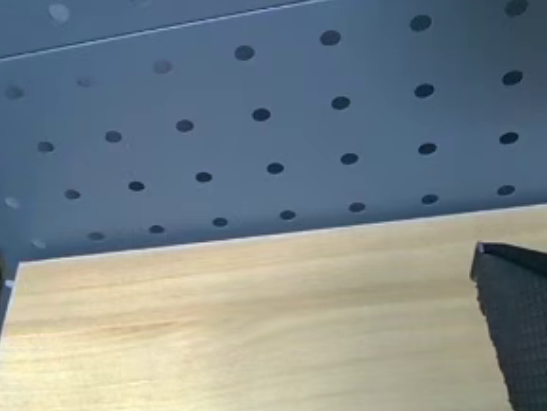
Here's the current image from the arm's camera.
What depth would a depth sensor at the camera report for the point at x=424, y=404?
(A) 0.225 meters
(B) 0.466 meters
A

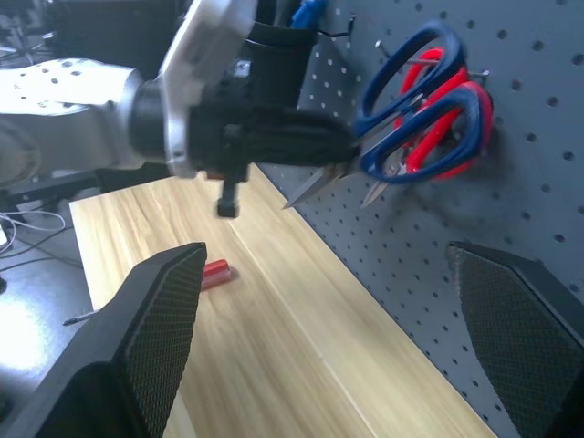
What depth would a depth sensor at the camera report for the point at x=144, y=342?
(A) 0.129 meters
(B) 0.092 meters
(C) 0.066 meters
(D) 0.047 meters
C

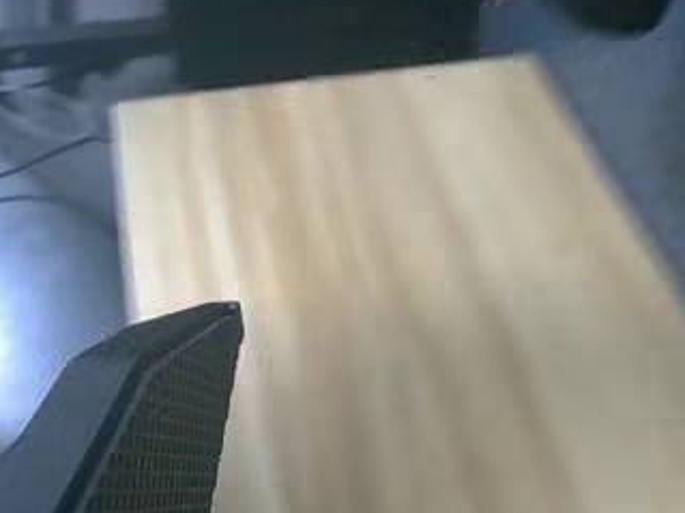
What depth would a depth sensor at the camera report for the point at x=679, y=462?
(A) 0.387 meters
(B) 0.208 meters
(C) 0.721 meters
A

